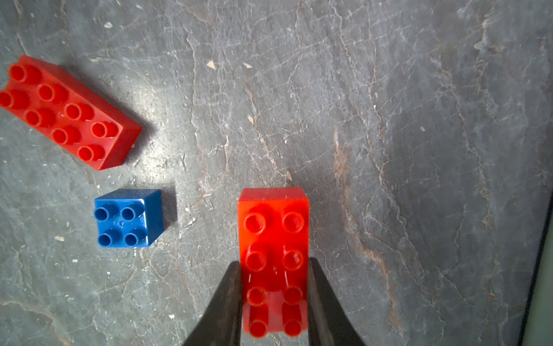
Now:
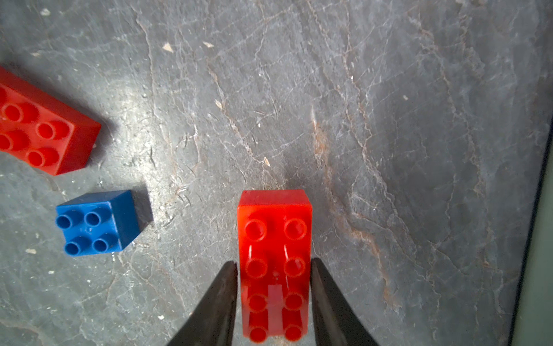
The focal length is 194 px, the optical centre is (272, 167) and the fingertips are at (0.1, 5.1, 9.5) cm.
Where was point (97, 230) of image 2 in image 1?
[128, 224]
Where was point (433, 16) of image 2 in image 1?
[453, 58]
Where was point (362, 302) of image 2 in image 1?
[367, 321]
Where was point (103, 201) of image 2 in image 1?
[137, 198]
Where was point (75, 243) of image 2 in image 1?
[107, 235]
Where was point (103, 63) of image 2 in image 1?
[151, 73]
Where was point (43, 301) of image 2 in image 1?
[63, 288]
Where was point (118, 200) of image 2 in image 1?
[149, 199]
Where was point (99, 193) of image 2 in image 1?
[131, 190]
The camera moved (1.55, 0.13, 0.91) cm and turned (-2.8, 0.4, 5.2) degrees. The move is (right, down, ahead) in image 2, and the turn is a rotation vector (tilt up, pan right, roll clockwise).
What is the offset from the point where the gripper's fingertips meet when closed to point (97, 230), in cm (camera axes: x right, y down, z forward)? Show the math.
Match in image 1: (128, 224)
Lens distortion: small
Corrected for the turn = (128, 224) rotated by (2.8, -0.4, -5.2) degrees = (133, 227)
Shift in x = 133 − 97 = 36 px
Pixels from centre = 133 − 272 = -139 px
Depth = (focal length × move right − pixels from centre × move ahead) / shift = (194 × 1.55 − (-139) × 0.91) / 36 = (300.7 − (-126.49)) / 36 = 427.19 / 36 = 11.9 cm
Right of the camera ≈ -10.8 cm
Down from the camera ≈ 3.6 cm
From the fingertips = (right, down, depth) − fingertips = (-10.8, 3.6, 11.9) − (0.1, 5.1, 9.5) = (-10.9, -1.5, 2.4) cm
Between the fingers? no
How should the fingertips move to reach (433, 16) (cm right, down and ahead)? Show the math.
Match in image 1: (453, 58)
Lens distortion: small, but non-square pixels can throw off triangulation
Depth ≈ 12.4 cm
Right of the camera ≈ 10.4 cm
Down from the camera ≈ -9.0 cm
From the fingertips = (right, down, depth) − fingertips = (10.4, -9.0, 12.4) − (0.1, 5.1, 9.5) = (10.3, -14.1, 2.9) cm
Between the fingers? no
